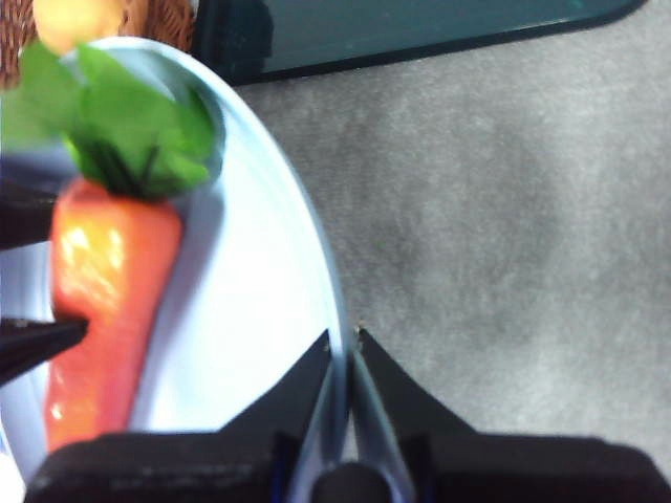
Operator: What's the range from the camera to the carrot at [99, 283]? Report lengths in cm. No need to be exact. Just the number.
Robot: 16
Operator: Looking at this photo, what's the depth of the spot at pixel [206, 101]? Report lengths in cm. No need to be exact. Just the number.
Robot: 15
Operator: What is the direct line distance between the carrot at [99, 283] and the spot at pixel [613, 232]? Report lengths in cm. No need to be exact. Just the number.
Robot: 19
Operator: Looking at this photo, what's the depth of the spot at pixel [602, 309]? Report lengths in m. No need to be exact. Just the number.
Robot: 0.18
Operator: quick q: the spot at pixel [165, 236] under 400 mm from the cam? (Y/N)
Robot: Y
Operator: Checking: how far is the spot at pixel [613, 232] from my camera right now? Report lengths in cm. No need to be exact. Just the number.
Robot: 18
